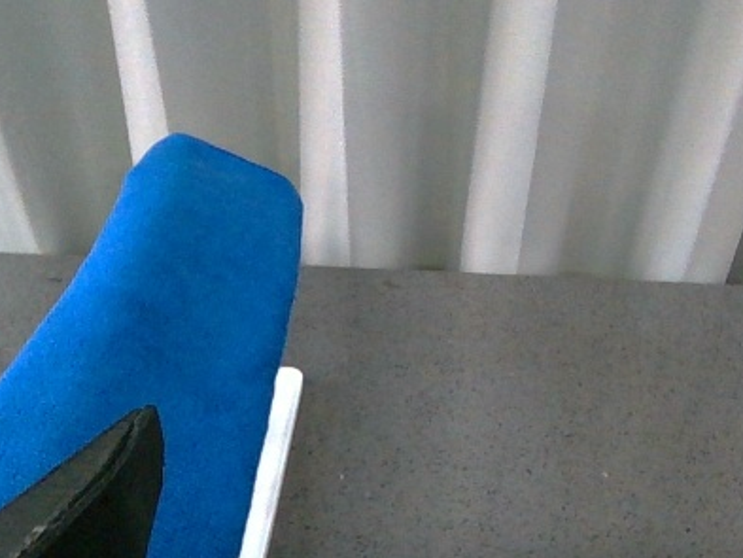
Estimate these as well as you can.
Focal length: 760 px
> whats the distance gripper tips -> the blue towel at (169, 318)
In cm, please.
Estimated at 25.9 cm.
